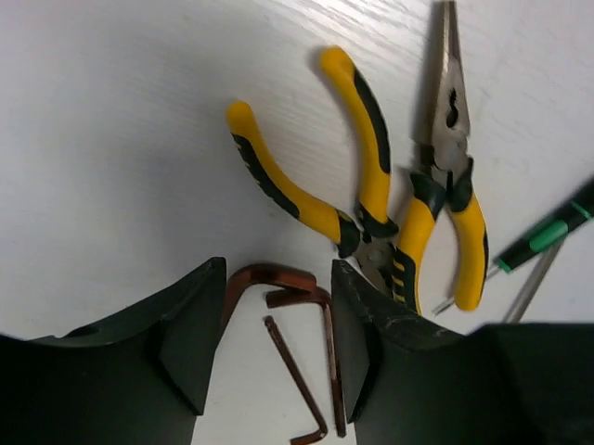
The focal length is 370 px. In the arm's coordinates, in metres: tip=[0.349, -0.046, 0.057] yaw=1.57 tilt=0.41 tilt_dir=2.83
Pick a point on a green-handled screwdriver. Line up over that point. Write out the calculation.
Green-handled screwdriver: at (576, 210)
Going straight down, the gripper lands at: (269, 219)
Gap right in the image ≈ 0.164 m
Gap up in the image ≈ 0.000 m
Image right, in the arm's axes = (cos(yaw), sin(yaw)) = (cos(1.57), sin(1.57)) = (0.001, 1.000)
Image up, in the arm's axes = (-sin(yaw), cos(yaw)) = (-1.000, 0.001)
Move = gap right × image right + gap up × image up = 0.164 × (0.001, 1.000) + 0.000 × (-1.000, 0.001) = (0.000, 0.164) m
Target = tip + move = (0.349, -0.046) + (0.000, 0.164) = (0.349, 0.118) m
Length of the move = √(0.000² + 0.164²) = 0.164 m
Lined up before the move (within 0.02 m)? 0.164 ≥ 0.02, so no
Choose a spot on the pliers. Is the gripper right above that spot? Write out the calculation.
Pliers: at (442, 181)
Going straight down, the gripper lands at: (269, 219)
Gap right in the image ≈ 0.081 m
Gap up in the image ≈ 0.023 m
Image right, in the arm's axes = (cos(yaw), sin(yaw)) = (cos(1.57), sin(1.57)) = (0.001, 1.000)
Image up, in the arm's axes = (-sin(yaw), cos(yaw)) = (-1.000, 0.001)
Move = gap right × image right + gap up × image up = 0.081 × (0.001, 1.000) + 0.023 × (-1.000, 0.001) = (-0.023, 0.081) m
Target = tip + move = (0.349, -0.046) + (-0.023, 0.081) = (0.326, 0.035) m
Length of the move = √((-0.023)² + 0.081²) = 0.084 m
Lined up (within 0.02 m)? 0.084 ≥ 0.02, so no
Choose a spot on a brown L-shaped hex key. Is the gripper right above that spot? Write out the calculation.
Brown L-shaped hex key: at (288, 297)
Going straight down, the gripper lands at: (269, 219)
Gap right in the image ≈ 0.009 m
Gap up in the image ≈ -0.051 m
Image right, in the arm's axes = (cos(yaw), sin(yaw)) = (cos(1.57), sin(1.57)) = (0.001, 1.000)
Image up, in the arm's axes = (-sin(yaw), cos(yaw)) = (-1.000, 0.001)
Move = gap right × image right + gap up × image up = 0.009 × (0.001, 1.000) + (-0.051) × (-1.000, 0.001) = (0.051, 0.009) m
Target = tip + move = (0.349, -0.046) + (0.051, 0.009) = (0.400, -0.037) m
Length of the move = √(0.051² + 0.009²) = 0.052 m
Lined up (within 0.02 m)? 0.052 ≥ 0.02, so no
